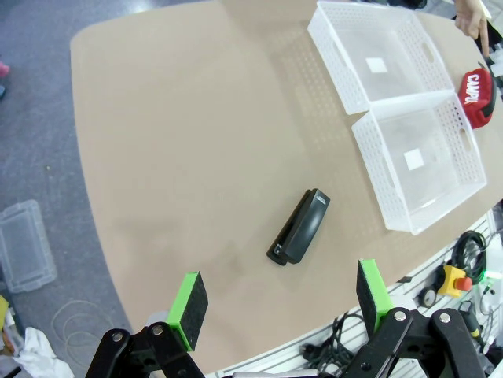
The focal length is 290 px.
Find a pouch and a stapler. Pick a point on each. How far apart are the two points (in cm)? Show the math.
Pouch: at (474, 87), depth ≈ 56.4 cm
Stapler: at (299, 227), depth ≈ 37.8 cm
Offset across the image ≈ 63.3 cm
Depth offset = 56.4 - 37.8 = 18.6 cm
Straight-line distance = √(offset across the image² + depth offset²) = √(63.3² + 18.6²) = 66.0 cm
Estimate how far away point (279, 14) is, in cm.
47.8
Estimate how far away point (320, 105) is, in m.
0.467
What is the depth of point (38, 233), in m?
1.041
